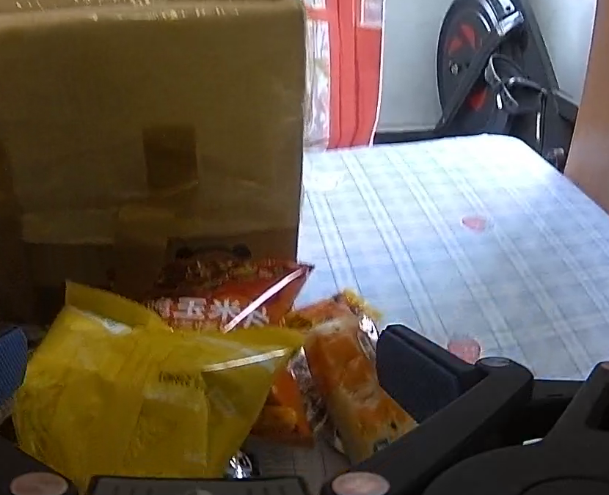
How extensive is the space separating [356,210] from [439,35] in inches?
52.73

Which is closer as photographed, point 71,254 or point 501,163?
point 71,254

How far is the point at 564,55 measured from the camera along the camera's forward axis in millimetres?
1383

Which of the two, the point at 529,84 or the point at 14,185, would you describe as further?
the point at 529,84

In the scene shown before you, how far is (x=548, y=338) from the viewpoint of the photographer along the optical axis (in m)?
0.364

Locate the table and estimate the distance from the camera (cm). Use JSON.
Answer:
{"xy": [497, 250], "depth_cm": 44.9}

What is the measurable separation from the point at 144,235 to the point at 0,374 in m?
0.216

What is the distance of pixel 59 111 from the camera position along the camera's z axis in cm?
26.5

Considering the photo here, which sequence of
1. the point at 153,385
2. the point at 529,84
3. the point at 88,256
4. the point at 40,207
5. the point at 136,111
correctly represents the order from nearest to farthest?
the point at 153,385 → the point at 136,111 → the point at 40,207 → the point at 88,256 → the point at 529,84

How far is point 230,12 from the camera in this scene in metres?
0.252

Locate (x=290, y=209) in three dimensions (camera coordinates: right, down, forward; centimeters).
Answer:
(-0.8, -2.3, 32.8)

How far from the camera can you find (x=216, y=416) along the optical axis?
21.1 centimetres

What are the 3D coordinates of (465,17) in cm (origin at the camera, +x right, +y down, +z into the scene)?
(48.3, -63.0, 141.6)

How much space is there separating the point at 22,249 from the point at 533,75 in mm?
1199

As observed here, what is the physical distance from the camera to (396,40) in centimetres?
167.4

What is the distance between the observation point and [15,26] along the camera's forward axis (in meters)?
0.234

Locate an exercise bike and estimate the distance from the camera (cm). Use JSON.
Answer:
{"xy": [497, 30], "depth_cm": 122.9}

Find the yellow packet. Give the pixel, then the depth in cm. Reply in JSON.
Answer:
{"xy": [145, 397], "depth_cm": 19.9}

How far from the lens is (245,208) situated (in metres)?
0.320

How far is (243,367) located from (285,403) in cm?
5.7

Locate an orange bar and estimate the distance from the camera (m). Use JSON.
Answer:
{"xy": [358, 375], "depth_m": 0.290}

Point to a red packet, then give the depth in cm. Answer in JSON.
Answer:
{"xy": [226, 301], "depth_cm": 29.6}
